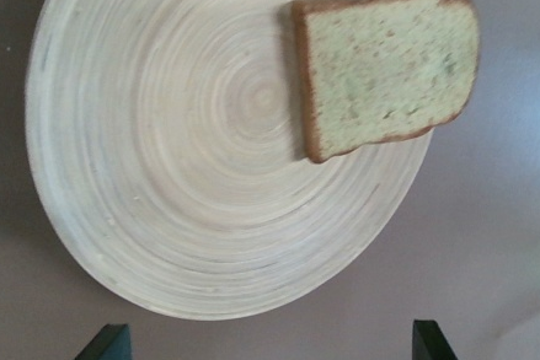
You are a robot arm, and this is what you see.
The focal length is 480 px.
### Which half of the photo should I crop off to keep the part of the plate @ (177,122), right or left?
right

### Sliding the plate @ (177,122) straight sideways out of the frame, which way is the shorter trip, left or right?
left

